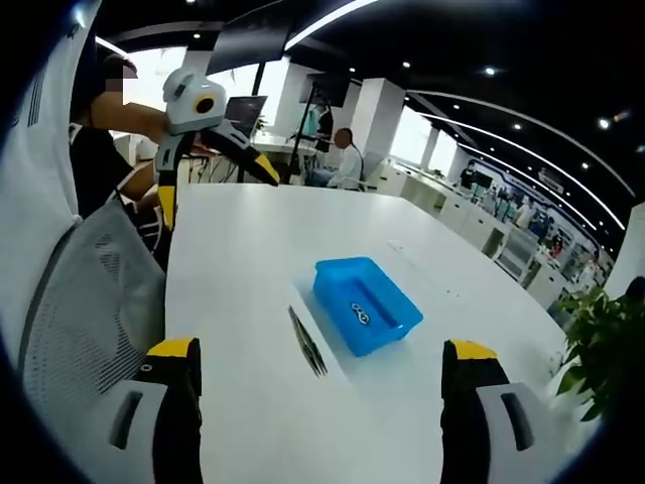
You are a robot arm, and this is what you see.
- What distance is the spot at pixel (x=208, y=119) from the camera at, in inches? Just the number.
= 8.0
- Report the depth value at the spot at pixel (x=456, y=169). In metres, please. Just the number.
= 5.427
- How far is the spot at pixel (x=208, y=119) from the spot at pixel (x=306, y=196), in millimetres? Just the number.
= 600
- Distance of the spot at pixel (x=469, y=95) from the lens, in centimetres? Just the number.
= 239.4
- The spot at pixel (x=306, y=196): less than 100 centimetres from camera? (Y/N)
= Y
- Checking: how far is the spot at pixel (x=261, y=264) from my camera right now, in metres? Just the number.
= 0.397
